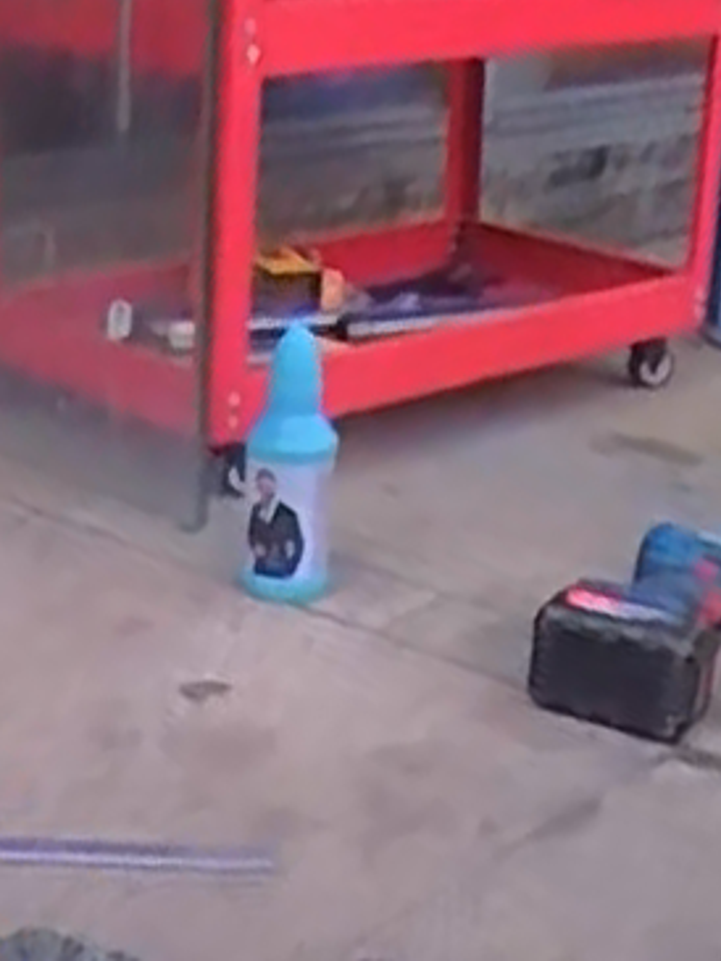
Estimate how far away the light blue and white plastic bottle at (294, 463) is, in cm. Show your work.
Opposite edges: (298, 323), (282, 601)
Actual size ≈ 21.2 cm
Size in pixels = √((298 − 282)² + (601 − 323)²) = 278 px
Focal length ≈ 1840 px
Distance = focal length × actual size ÷ size in pixels = 1840 × 21.2 ÷ 278 = 140.3 cm
